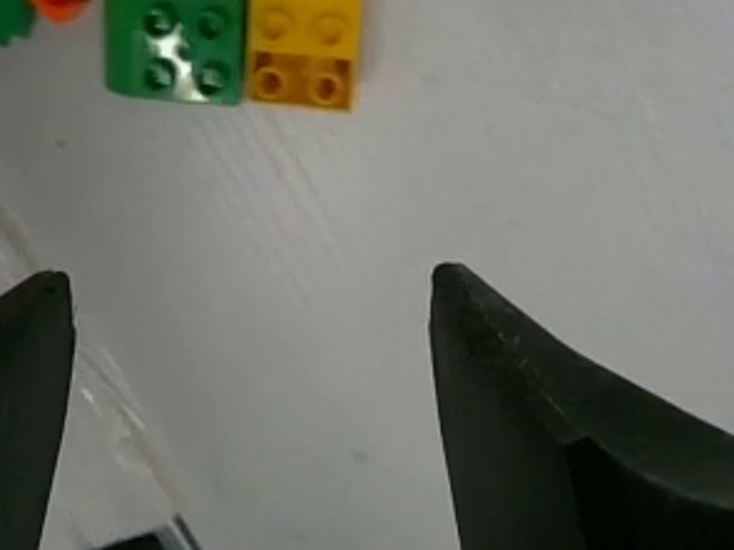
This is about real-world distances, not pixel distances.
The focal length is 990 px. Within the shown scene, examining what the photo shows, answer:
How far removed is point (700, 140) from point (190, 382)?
0.184 metres

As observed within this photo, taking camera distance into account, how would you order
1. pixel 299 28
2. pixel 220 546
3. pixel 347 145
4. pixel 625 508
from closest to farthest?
pixel 625 508, pixel 299 28, pixel 347 145, pixel 220 546

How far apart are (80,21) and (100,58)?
0.043ft

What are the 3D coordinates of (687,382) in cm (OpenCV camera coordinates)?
(10.0, 3.3, 32.3)

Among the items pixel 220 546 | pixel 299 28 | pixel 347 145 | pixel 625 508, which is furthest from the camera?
pixel 220 546

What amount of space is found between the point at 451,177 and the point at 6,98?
0.147 metres

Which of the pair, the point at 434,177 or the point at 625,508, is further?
the point at 434,177

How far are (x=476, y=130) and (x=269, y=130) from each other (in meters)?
0.064

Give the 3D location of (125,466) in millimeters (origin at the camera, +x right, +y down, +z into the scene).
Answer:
(-88, 69, 363)

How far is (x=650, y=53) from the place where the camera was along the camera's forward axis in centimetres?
28.2

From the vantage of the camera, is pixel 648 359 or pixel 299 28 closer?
pixel 299 28

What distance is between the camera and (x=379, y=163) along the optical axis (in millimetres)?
305

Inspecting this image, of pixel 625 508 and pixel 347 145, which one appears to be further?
pixel 347 145

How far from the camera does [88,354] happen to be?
347 mm

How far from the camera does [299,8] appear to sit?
26.7cm

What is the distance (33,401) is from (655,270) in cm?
22.7

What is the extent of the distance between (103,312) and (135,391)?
0.105ft

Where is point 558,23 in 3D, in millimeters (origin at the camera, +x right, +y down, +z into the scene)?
(55, -73, 282)

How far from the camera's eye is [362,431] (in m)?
0.345

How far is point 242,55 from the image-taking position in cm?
27.9

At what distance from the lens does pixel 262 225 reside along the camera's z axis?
1.046 ft

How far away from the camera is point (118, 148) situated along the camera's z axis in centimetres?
31.4

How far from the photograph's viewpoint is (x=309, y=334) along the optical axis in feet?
1.091
